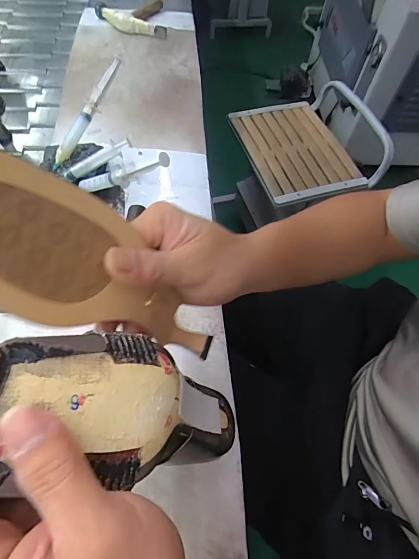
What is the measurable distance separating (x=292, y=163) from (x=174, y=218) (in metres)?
0.830

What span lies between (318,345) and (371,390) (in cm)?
13.7

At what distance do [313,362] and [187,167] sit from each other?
0.367 meters

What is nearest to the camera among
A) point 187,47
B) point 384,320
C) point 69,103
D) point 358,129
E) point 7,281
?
point 7,281

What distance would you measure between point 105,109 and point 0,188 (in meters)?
0.478

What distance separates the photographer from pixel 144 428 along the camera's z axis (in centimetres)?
19.0

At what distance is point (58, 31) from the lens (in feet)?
2.792

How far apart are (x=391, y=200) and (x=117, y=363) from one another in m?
0.346

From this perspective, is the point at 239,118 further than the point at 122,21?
Yes

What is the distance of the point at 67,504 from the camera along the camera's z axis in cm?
13.1

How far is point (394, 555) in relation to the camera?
32.2 centimetres

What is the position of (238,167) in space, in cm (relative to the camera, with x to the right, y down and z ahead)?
(10.7, -41.7, 127.3)

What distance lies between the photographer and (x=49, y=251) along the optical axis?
0.611ft

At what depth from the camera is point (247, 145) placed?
3.214 feet

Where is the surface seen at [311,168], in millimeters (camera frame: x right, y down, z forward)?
(290, -315, 971)

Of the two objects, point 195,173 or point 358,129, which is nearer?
point 195,173

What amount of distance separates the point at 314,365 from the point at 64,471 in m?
0.464

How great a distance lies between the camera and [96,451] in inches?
6.59

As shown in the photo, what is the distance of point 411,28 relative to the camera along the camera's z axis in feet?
3.632

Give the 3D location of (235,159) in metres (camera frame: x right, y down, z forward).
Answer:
(0.097, -0.442, 1.258)

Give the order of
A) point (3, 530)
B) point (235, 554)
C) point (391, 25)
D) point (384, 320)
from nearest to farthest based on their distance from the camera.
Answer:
point (3, 530), point (235, 554), point (384, 320), point (391, 25)

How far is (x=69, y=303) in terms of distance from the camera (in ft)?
0.647

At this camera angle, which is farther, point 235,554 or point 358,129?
point 358,129
